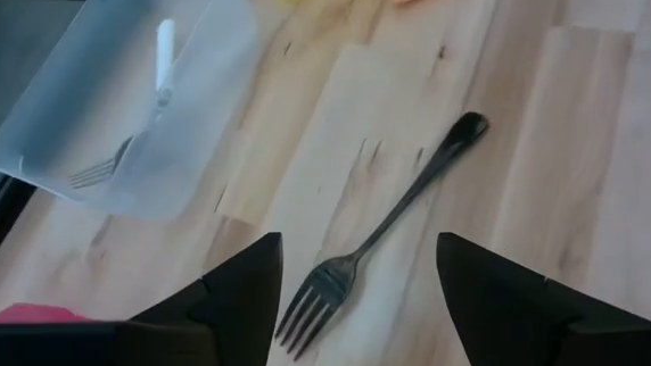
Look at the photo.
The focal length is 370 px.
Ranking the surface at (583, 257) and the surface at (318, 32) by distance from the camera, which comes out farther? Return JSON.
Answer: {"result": "surface at (318, 32)"}
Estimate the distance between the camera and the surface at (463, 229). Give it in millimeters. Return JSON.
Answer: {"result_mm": 196}
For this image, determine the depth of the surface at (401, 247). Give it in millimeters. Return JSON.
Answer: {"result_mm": 203}
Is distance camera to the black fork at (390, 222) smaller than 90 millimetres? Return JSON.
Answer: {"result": false}
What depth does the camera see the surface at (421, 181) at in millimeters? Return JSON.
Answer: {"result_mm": 211}
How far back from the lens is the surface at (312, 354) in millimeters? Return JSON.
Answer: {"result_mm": 196}
